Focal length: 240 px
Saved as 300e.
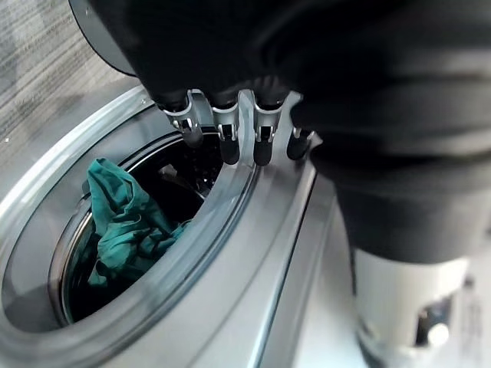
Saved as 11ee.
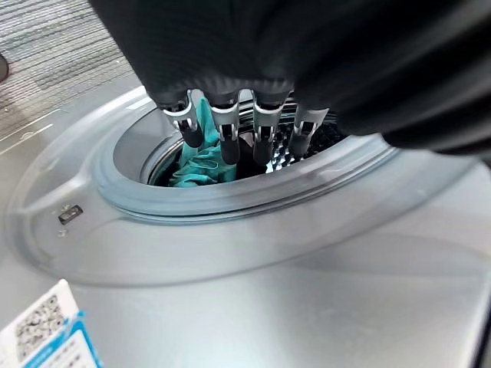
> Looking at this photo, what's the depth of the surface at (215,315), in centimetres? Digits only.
12.1
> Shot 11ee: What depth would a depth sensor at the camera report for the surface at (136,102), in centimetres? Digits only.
35.1
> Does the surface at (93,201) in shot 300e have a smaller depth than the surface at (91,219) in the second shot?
no
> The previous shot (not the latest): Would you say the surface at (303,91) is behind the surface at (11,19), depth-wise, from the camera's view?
no
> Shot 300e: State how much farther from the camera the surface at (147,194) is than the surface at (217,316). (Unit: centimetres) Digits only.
26.7
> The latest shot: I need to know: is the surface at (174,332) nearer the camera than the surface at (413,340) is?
no
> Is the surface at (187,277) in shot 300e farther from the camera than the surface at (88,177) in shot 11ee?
no
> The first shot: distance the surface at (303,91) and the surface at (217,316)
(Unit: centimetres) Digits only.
12.0
